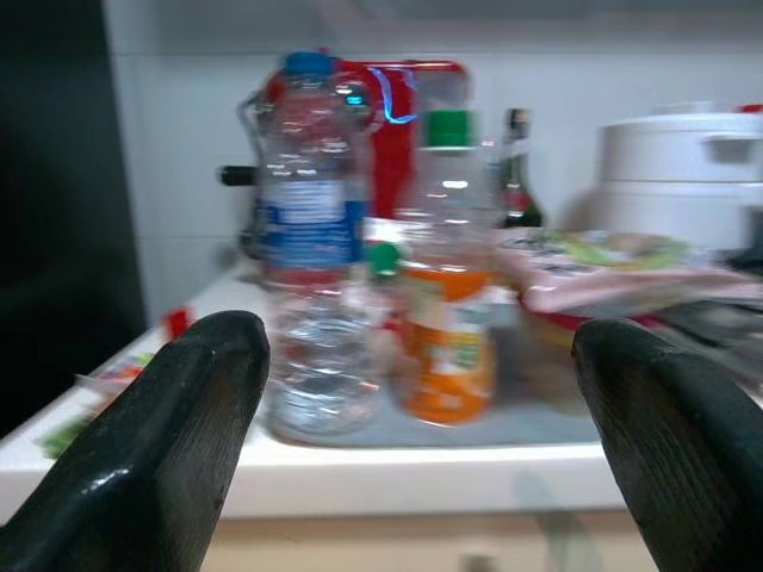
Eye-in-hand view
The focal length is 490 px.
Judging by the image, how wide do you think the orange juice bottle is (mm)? Roughly 49 mm
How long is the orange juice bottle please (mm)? Roughly 177 mm
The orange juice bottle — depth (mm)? Roughly 280 mm
